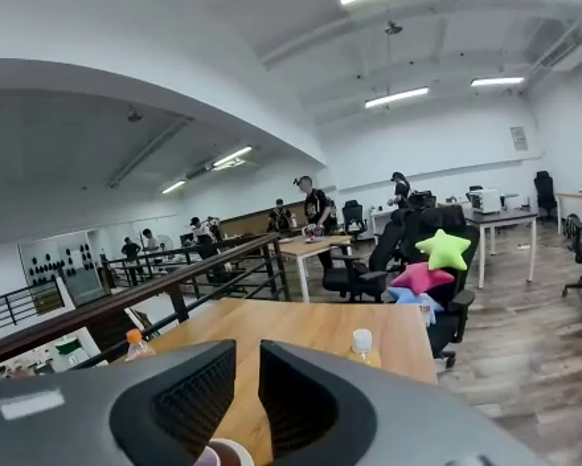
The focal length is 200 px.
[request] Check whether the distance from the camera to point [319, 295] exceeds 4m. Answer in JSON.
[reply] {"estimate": false}
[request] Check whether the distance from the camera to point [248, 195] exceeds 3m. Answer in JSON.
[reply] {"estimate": true}
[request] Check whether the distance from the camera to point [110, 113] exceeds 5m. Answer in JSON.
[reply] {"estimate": false}
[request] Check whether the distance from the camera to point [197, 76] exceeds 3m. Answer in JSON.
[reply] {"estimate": false}
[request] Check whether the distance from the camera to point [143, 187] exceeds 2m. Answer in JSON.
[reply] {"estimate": true}
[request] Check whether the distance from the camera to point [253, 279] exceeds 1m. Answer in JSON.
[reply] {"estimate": true}
